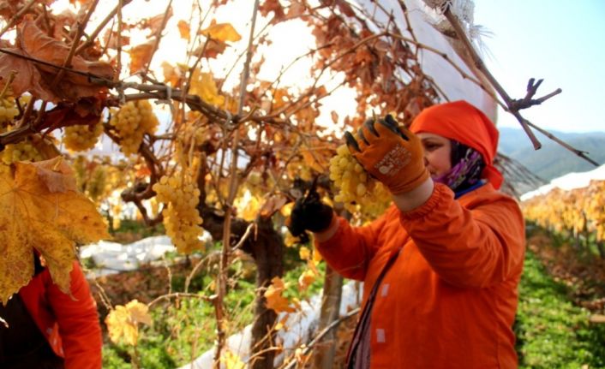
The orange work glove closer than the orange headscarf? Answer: yes
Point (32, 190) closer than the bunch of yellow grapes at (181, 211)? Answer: yes
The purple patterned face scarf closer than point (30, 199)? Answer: no
